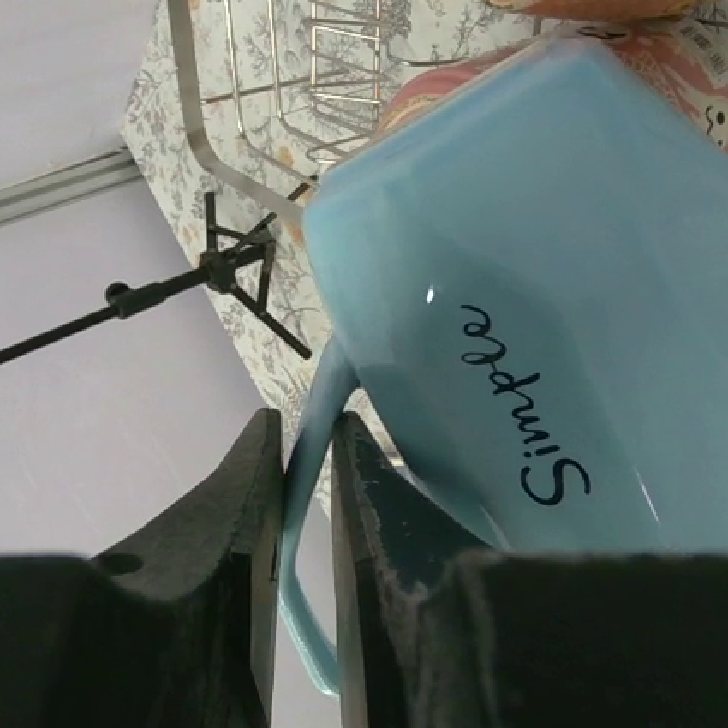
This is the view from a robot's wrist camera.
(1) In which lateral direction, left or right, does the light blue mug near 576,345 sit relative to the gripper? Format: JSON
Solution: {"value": "right"}
